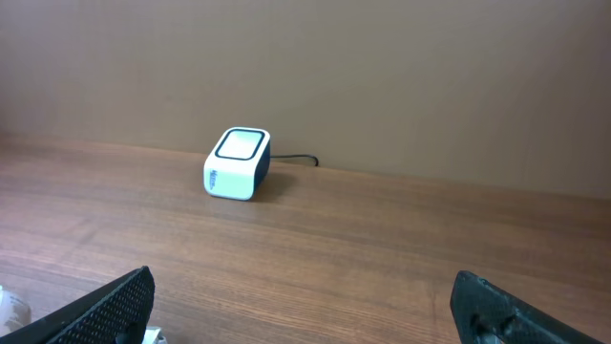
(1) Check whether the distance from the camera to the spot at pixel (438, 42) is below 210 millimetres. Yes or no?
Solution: No
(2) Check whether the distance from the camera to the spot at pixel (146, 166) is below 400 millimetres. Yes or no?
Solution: No
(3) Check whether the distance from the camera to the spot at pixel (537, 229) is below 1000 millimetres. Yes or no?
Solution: Yes
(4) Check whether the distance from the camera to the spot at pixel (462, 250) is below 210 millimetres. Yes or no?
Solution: No
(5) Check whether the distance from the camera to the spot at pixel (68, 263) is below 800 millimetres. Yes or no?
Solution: Yes
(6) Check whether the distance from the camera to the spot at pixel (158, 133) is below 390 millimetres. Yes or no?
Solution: No
